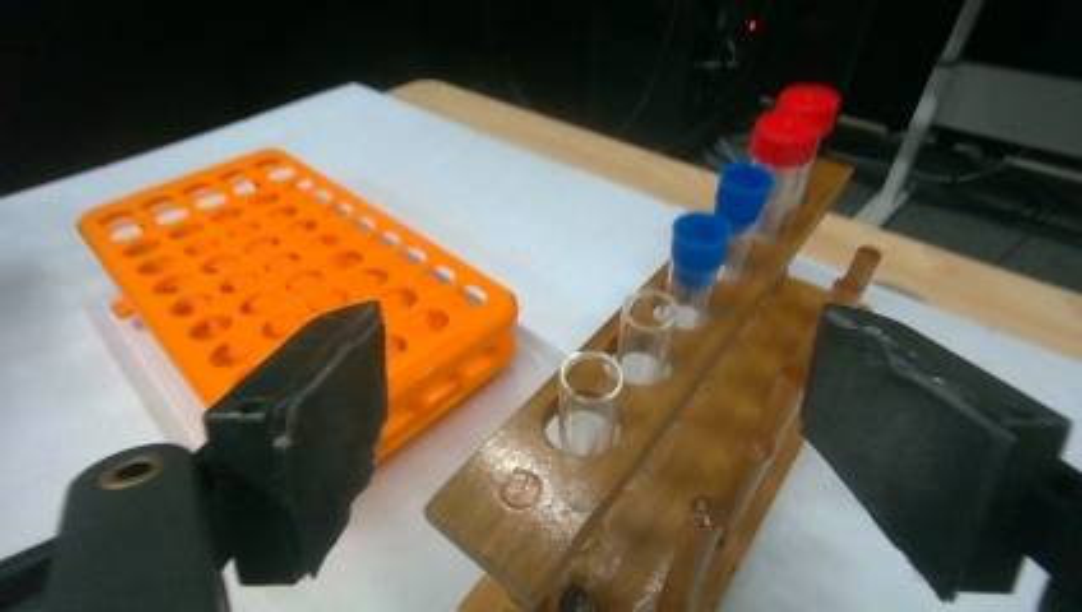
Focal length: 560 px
Query: Suppose the arm on whichever side of the frame is closer handles the red cap at (782, 133). Is that the left-side arm?
Result: no
Query: If someone accidentally deleted half the image and the part of the orange rack at (246, 248) vanished, which half went, right or left?
Result: left
